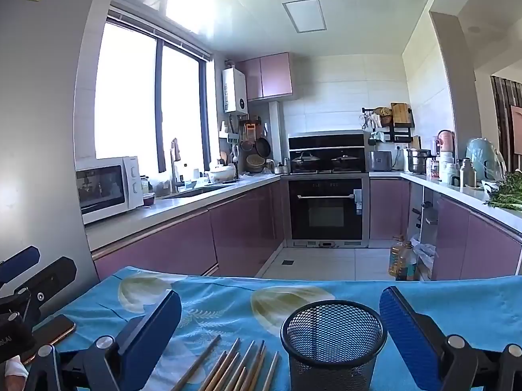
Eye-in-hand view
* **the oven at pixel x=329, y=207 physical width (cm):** 80.7
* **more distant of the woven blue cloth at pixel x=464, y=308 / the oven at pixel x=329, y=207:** oven
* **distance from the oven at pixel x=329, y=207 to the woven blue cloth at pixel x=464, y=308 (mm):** 2217
